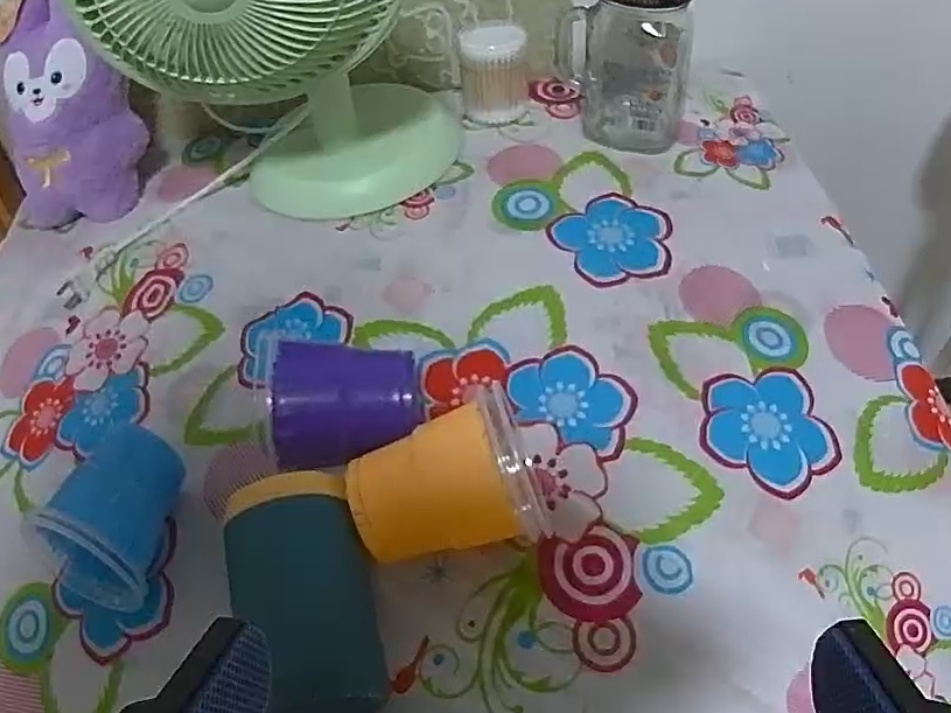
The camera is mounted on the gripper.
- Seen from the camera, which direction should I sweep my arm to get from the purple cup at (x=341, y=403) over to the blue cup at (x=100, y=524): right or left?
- left
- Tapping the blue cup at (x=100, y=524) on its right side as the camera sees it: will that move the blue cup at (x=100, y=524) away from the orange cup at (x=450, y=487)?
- yes
